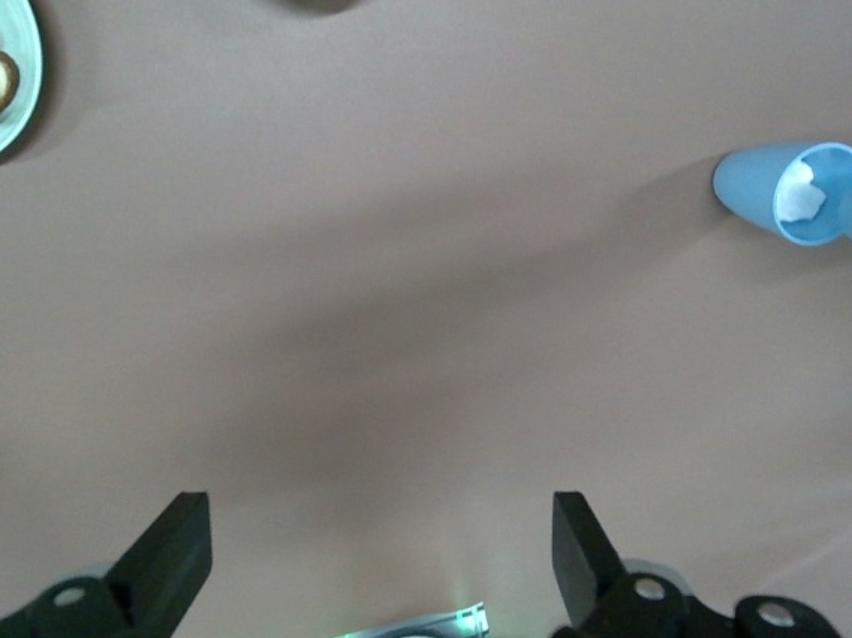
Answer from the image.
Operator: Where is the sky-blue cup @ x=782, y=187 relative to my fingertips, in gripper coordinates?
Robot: right 28.8 centimetres / up 11.2 centimetres / forward 28.9 centimetres
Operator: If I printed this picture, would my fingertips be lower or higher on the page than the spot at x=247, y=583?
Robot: higher
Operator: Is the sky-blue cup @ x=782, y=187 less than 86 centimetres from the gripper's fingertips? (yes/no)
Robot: yes
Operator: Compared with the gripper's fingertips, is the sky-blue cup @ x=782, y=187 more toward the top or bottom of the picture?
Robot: top
